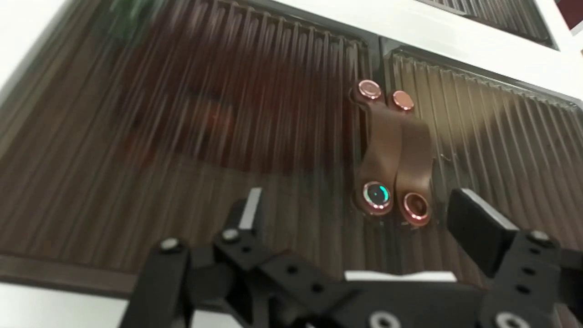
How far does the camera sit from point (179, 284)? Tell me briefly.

I'd say 3.6 inches.

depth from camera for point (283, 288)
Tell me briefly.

Around 3.4 inches.

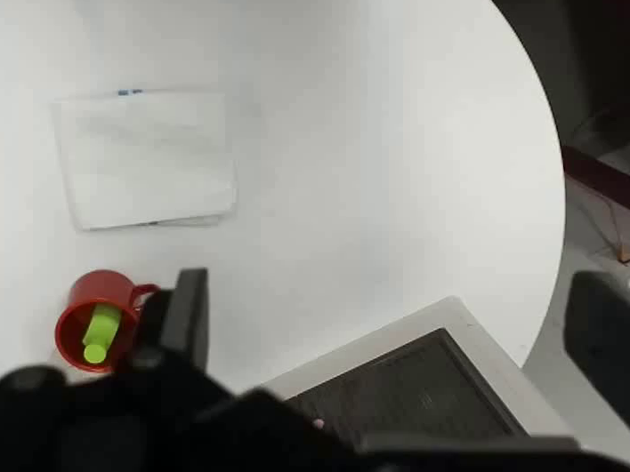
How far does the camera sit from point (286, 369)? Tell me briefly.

I'd say 32.2 inches.

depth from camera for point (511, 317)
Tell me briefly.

Around 33.5 inches.

